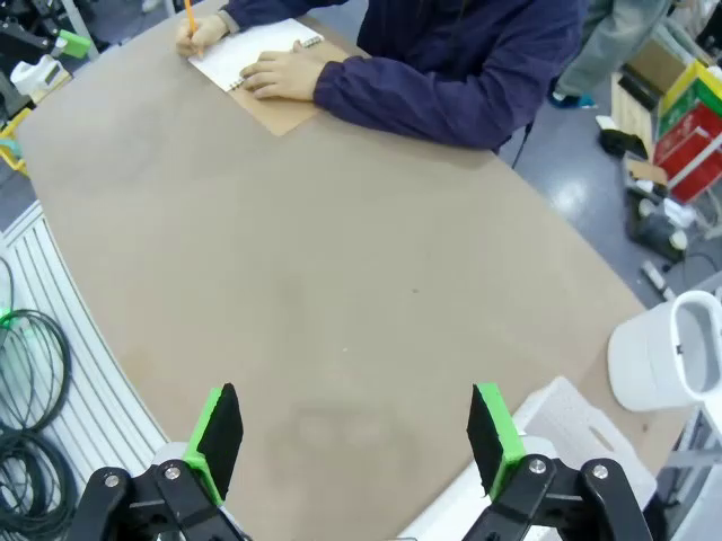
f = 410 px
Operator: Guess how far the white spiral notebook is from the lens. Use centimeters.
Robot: 61.8 cm
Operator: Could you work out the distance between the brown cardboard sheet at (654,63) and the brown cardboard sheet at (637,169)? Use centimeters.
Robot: 102.5 cm
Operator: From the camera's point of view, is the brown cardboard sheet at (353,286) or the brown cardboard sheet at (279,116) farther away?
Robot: the brown cardboard sheet at (279,116)
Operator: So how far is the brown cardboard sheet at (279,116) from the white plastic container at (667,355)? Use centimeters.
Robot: 61.5 cm
